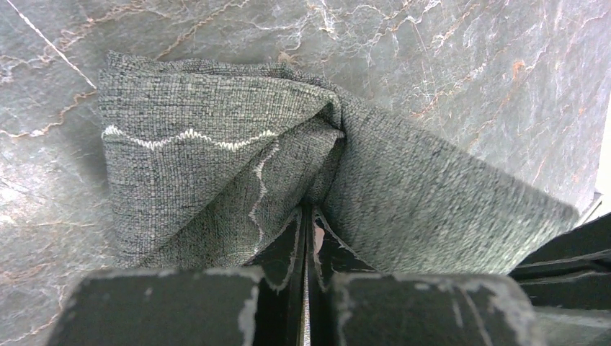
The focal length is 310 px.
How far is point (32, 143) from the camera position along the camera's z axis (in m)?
0.094

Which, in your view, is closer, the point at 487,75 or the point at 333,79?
the point at 333,79

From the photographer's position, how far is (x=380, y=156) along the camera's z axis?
110 millimetres

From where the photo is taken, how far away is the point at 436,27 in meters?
0.186

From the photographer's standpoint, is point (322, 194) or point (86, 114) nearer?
point (86, 114)

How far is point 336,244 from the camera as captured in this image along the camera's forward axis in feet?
0.318

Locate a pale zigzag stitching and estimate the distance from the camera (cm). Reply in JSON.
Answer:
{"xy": [187, 135], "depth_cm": 9.4}

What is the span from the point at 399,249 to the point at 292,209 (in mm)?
48

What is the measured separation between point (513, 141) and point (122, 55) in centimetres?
30.0

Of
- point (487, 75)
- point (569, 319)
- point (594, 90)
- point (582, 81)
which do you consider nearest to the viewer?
point (569, 319)

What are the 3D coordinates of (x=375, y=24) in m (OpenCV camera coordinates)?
(0.033, -0.076, 0.159)

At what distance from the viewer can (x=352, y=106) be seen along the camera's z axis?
118 mm

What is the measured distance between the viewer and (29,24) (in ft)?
0.289

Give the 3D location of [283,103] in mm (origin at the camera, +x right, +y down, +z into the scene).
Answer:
(-9, -23, 103)

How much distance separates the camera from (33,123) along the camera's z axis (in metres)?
0.093

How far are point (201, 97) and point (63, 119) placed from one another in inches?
1.79

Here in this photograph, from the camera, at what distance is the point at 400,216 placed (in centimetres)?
10.9

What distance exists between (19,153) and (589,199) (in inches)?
24.62
